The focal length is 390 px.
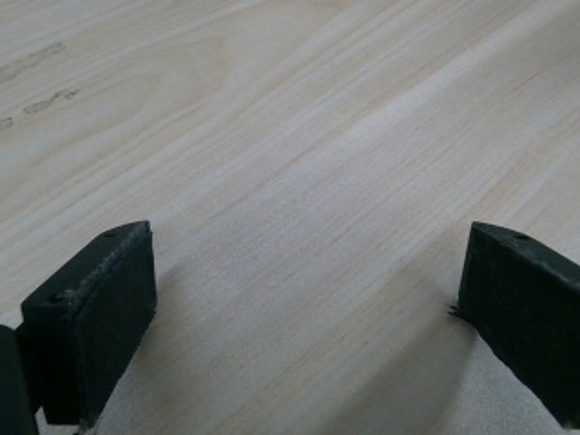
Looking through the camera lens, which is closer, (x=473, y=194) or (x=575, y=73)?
(x=473, y=194)

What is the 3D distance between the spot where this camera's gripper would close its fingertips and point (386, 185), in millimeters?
32

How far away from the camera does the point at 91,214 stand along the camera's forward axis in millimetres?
114

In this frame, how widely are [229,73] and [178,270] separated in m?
0.077

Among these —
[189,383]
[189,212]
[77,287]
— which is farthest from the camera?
[189,212]

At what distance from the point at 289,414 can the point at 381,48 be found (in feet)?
0.433

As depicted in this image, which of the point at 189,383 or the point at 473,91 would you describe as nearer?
the point at 189,383

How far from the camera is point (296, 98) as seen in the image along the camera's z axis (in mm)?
139

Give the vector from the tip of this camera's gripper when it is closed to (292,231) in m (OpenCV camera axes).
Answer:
(-0.004, -0.004, 0.000)

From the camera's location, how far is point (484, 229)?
8.6 centimetres

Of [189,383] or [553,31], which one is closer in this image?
[189,383]

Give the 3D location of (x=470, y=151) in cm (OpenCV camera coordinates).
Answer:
(5.9, -2.2, 13.0)

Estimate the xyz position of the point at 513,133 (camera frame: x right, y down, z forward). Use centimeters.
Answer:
(7.5, -2.8, 13.4)

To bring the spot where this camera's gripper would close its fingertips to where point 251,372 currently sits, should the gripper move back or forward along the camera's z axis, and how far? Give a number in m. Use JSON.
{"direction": "back", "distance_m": 0.018}

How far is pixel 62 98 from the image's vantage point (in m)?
0.135

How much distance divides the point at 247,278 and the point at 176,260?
0.81 inches

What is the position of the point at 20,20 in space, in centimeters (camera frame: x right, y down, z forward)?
(-11.0, -8.0, 15.5)

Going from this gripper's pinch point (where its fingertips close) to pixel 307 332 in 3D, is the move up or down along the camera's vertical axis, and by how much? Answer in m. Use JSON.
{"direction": "down", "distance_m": 0.022}

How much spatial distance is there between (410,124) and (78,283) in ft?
0.369

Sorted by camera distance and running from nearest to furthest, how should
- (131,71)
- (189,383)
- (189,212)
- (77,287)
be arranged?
(77,287) < (189,383) < (189,212) < (131,71)

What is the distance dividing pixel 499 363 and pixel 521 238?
0.029m

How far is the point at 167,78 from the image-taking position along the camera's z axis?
0.141 metres

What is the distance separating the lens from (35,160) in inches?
4.83

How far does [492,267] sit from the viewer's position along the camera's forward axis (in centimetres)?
8.3

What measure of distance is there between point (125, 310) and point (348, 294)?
0.057 m

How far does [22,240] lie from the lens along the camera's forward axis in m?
0.110

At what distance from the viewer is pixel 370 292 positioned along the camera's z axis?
0.349 feet
